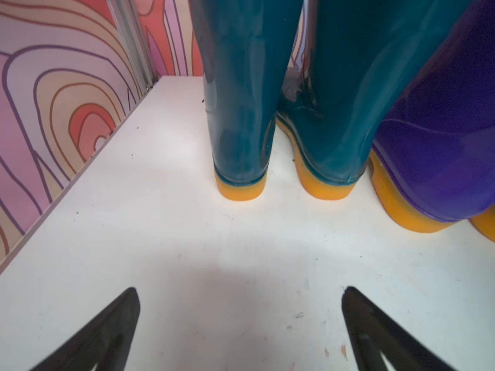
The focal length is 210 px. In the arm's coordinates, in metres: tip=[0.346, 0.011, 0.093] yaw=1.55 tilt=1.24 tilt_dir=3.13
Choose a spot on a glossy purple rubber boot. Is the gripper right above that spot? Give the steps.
Glossy purple rubber boot: at (454, 144)
Where the gripper would land: (242, 337)
Gap right in the picture ≈ 0.156 m
Gap up in the picture ≈ 0.092 m
Picture right, in the arm's axes = (cos(yaw), sin(yaw)) = (cos(1.55), sin(1.55)) = (0.021, 1.000)
Picture up, in the arm's axes = (-sin(yaw), cos(yaw)) = (-1.000, 0.021)
Move = gap right × picture right + gap up × picture up = 0.156 × (0.021, 1.000) + 0.092 × (-1.000, 0.021) = (-0.089, 0.158) m
New position = tip + move = (0.346, 0.011) + (-0.089, 0.158) = (0.257, 0.169) m
Length of the move = √((-0.089)² + 0.158²) = 0.181 m
Lined up (within 0.02 m)? 0.181 ≥ 0.02, so no
